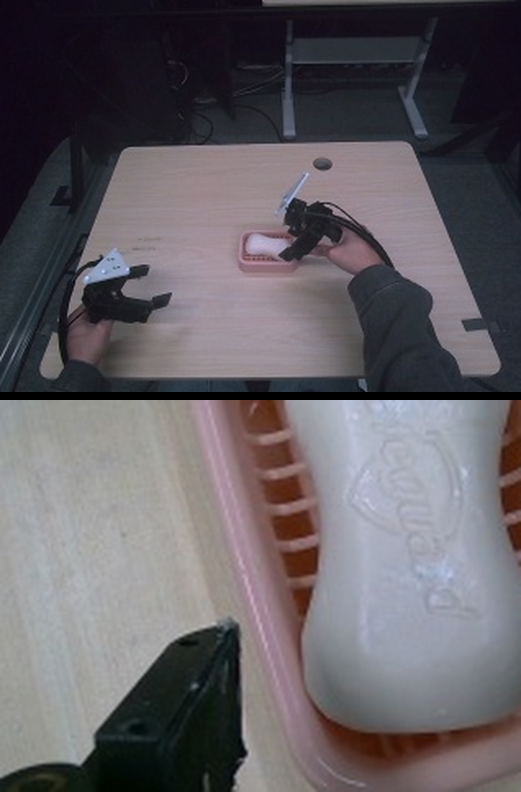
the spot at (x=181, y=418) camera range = 0.185 m
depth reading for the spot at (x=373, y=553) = 0.119 m
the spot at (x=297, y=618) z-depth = 0.136 m
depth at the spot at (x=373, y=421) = 0.125 m
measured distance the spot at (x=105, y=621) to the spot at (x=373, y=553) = 0.087 m
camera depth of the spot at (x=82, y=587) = 0.180 m
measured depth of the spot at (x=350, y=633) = 0.119 m
